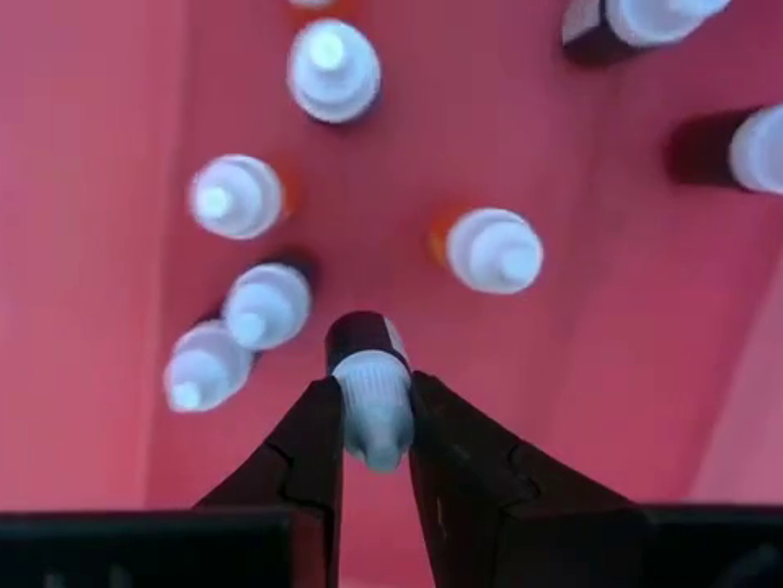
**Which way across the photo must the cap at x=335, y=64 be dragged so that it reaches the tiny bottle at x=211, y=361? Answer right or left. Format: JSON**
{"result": "left"}

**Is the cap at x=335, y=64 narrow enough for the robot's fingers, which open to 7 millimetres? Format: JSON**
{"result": false}

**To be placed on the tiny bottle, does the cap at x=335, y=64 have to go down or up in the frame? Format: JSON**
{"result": "down"}

